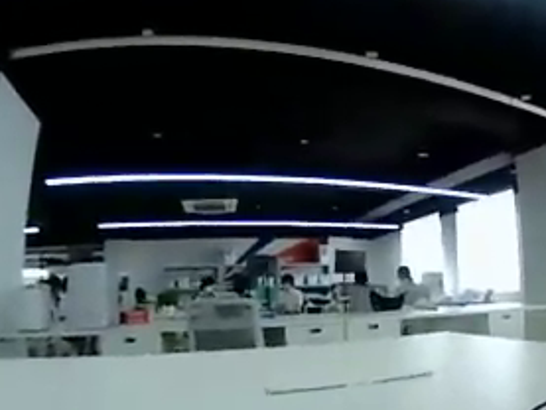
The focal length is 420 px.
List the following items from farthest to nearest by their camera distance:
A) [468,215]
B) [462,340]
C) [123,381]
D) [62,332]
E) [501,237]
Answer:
[468,215]
[501,237]
[62,332]
[462,340]
[123,381]

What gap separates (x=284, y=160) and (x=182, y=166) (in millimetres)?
1290

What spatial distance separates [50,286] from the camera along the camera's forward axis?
262.4 centimetres

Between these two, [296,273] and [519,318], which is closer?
[519,318]

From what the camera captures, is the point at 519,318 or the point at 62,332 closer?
the point at 62,332

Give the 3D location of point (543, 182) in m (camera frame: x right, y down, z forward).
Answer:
(2.973, -0.382, 3.979)

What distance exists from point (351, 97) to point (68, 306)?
290.1cm

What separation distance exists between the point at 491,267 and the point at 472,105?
266.2cm

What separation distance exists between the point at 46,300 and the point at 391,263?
5073mm

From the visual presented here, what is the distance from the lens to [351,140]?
463.9cm

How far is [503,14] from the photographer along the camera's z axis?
7.886ft

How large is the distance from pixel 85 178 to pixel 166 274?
214.7 centimetres

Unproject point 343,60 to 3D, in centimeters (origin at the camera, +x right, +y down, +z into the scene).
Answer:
(46.3, -110.1, 298.2)

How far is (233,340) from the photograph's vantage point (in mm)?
2253

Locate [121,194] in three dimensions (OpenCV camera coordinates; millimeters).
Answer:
(-2273, -253, 5901)

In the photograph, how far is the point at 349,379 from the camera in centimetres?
65.6

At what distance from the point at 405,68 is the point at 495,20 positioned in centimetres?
81.8

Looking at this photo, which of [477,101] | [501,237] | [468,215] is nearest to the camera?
[477,101]

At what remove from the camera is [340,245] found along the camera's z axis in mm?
6418

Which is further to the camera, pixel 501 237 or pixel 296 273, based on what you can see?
pixel 296 273

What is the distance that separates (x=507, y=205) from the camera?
16.928ft

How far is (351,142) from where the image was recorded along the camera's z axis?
4.717 meters

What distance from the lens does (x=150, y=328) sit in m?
2.441
